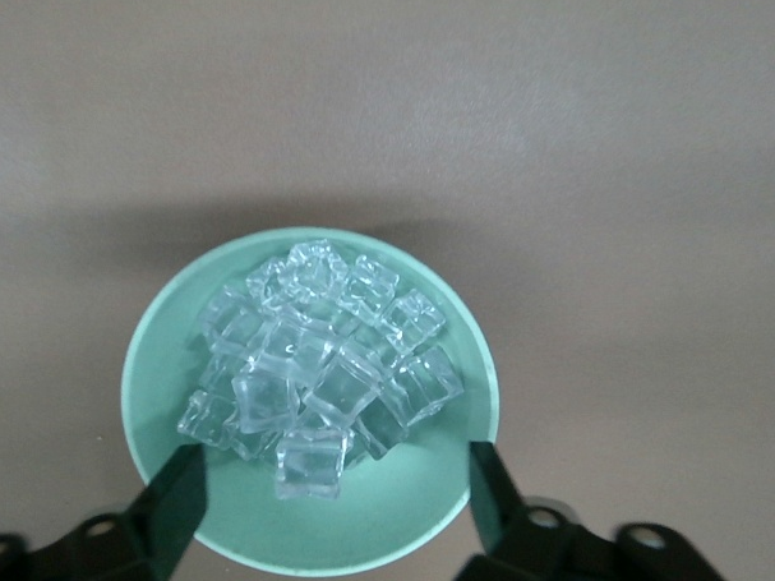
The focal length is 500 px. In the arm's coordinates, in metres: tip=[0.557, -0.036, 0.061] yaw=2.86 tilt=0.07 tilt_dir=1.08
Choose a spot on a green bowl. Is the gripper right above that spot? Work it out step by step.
Green bowl: pixel (401, 498)
Going straight down, the gripper lands at: (342, 412)
Error right in the image ≈ 0.023 m
Error up in the image ≈ -0.030 m
Image right, in the arm's axes = (cos(yaw), sin(yaw)) = (cos(2.86), sin(2.86)) = (-0.961, 0.278)
Image up, in the arm's axes = (-sin(yaw), cos(yaw)) = (-0.278, -0.961)
Move = error right × image right + error up × image up = 0.023 × (-0.961, 0.278) + (-0.030) × (-0.278, -0.961) = (-0.014, 0.035) m
Target = tip + move = (0.557, -0.036) + (-0.014, 0.035) = (0.543, -0.001) m
Length of the move = √((-0.014)² + 0.035²) = 0.038 m
Lined up (within 0.02 m)? 0.038 ≥ 0.02, so no
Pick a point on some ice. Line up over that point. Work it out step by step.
Ice: pixel (308, 453)
Going straight down, the gripper lands at: (342, 412)
Error right in the image ≈ -0.014 m
Error up in the image ≈ -0.017 m
Image right, in the arm's axes = (cos(yaw), sin(yaw)) = (cos(2.86), sin(2.86)) = (-0.961, 0.278)
Image up, in the arm's axes = (-sin(yaw), cos(yaw)) = (-0.278, -0.961)
Move = error right × image right + error up × image up = -0.014 × (-0.961, 0.278) + (-0.017) × (-0.278, -0.961) = (0.018, 0.012) m
Target = tip + move = (0.557, -0.036) + (0.018, 0.012) = (0.575, -0.024) m
Length of the move = √(0.018² + 0.012²) = 0.022 m
Lined up before moving (within 0.02 m)? 0.022 ≥ 0.02, so no
